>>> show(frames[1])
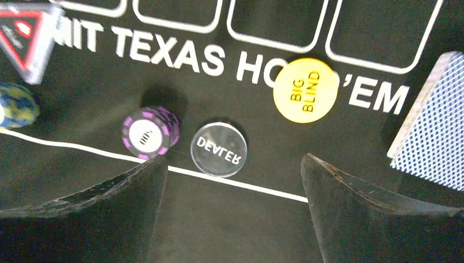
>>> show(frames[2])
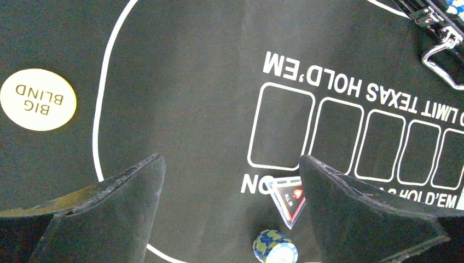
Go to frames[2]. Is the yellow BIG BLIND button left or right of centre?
Left.

